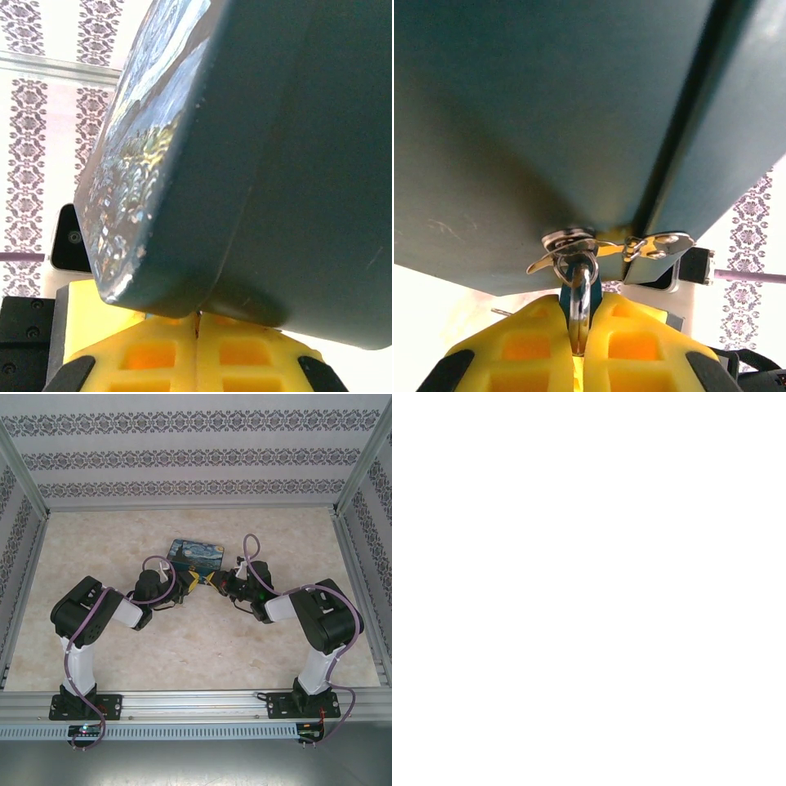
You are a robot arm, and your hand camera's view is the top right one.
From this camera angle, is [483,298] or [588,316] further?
[483,298]

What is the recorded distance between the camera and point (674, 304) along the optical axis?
19.5cm

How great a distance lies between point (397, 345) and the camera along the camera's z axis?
0.14 meters

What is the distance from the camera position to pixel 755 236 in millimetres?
669

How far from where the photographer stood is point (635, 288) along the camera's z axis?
208mm

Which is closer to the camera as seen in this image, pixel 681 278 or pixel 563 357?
pixel 563 357

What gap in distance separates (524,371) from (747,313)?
698mm

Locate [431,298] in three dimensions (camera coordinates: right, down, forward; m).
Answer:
(-0.083, 0.053, 0.162)

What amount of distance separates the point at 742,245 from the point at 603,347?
682 millimetres

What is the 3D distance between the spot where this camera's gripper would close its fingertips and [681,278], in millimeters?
125

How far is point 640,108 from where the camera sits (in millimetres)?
44

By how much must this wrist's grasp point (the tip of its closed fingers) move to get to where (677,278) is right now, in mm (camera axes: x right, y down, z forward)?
(58, 17, 109)

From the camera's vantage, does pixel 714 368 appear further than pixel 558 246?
No

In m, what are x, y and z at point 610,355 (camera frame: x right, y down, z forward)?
(0.005, 0.035, 0.070)

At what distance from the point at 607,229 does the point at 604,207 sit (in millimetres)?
12

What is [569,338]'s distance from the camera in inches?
2.71

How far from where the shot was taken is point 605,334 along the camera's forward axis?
0.07 meters

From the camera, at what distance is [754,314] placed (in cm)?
64.2

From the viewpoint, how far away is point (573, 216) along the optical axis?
0.237 ft

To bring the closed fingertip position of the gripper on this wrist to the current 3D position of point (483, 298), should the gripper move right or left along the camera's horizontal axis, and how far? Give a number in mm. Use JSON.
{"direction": "left", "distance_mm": 74}

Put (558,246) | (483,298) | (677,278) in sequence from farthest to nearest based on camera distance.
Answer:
(483,298), (677,278), (558,246)

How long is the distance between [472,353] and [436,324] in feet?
0.43

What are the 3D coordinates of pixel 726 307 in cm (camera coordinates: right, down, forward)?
(27.4, 22.3, 64.9)

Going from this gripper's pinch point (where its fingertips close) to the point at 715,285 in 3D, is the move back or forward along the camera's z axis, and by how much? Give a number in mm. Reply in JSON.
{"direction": "forward", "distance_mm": 565}

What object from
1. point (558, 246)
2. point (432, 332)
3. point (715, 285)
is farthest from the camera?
point (715, 285)

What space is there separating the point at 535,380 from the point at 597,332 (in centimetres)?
1.8
